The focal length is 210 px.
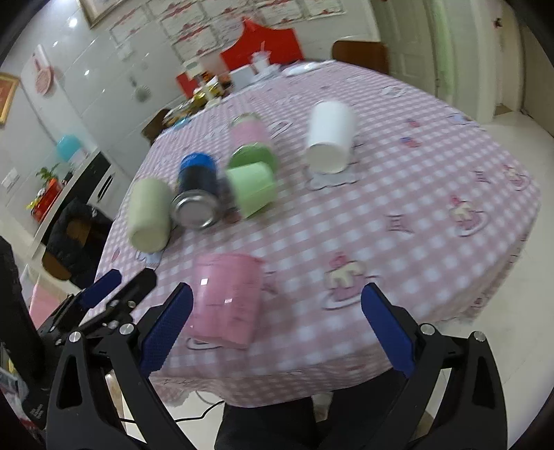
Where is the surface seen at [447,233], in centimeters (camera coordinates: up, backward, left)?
(-0.8, -15.9, -16.6)

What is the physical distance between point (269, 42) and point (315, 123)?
3.195 ft

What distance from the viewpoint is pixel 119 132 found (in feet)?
3.552

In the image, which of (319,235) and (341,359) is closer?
(341,359)

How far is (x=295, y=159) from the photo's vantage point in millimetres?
306

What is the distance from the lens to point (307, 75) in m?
0.601

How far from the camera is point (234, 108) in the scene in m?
0.589

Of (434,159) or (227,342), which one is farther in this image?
(434,159)

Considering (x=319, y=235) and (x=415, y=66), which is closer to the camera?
(x=319, y=235)

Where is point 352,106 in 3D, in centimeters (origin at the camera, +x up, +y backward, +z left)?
(23.9, -36.3, -15.3)

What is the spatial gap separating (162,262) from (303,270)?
201mm

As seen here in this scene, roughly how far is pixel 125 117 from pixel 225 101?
91.8 centimetres

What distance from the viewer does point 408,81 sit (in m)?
1.573

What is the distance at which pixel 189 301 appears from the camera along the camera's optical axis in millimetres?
104

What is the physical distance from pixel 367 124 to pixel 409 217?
200mm

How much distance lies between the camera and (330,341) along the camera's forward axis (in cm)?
14.7

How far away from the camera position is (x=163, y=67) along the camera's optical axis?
0.887m

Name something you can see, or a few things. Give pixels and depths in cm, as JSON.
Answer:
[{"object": "pink cup", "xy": [225, 301], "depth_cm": 14.3}]
